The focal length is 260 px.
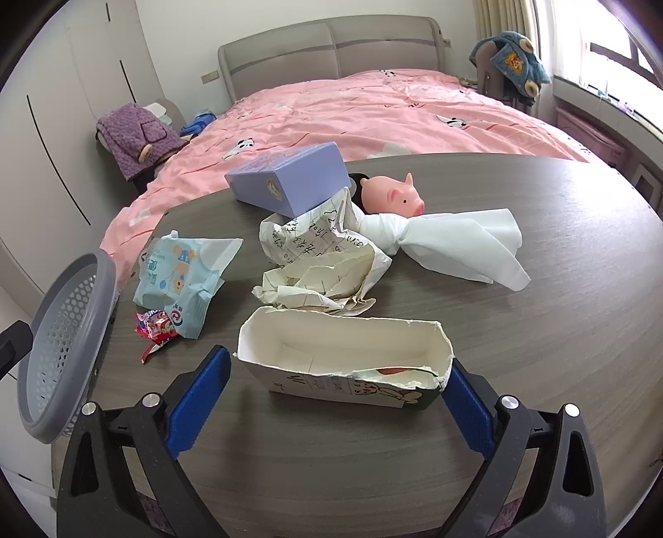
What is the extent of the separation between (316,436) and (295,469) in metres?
0.02

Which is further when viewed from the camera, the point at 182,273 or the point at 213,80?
the point at 213,80

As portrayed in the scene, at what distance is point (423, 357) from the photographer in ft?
0.33

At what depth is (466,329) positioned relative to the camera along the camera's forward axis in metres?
0.12

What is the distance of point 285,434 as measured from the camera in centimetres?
10.4

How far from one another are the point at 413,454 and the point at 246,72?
2.34 m

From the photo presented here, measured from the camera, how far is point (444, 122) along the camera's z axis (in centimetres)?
49.1

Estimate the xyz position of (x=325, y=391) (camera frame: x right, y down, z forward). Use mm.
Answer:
(-3, 48, 100)

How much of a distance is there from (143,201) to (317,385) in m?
0.74

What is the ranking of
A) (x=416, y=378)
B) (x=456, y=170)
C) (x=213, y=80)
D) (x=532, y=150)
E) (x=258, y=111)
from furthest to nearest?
(x=213, y=80) > (x=258, y=111) > (x=532, y=150) > (x=456, y=170) > (x=416, y=378)

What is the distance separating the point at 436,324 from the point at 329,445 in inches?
2.85

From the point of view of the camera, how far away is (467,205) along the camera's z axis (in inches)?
7.31

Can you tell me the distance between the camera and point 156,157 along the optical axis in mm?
1076

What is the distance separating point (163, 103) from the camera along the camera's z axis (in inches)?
51.07

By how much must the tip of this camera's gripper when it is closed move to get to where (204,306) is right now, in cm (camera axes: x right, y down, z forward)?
(-7.9, -1.9, 1.1)

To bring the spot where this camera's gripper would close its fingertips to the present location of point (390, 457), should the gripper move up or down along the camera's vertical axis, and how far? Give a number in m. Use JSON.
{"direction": "down", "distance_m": 0.043}

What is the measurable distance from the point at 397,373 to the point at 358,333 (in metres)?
0.03

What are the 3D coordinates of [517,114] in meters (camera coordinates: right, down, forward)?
(0.519, -0.456, 0.458)

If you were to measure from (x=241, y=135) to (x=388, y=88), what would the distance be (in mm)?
889

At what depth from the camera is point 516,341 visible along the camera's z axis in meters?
0.11

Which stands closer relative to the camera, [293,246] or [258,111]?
[293,246]

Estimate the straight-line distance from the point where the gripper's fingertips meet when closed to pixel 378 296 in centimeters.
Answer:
4.0

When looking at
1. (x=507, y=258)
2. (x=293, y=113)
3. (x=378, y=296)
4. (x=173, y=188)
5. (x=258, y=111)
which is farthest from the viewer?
(x=258, y=111)

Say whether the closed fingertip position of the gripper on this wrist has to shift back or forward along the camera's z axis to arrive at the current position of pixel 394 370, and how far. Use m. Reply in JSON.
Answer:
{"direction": "back", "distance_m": 0.044}

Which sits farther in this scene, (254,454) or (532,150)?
(532,150)

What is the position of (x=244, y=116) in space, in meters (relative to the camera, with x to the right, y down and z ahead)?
(-0.429, -0.792, 1.014)

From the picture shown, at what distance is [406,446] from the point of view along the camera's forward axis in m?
0.09
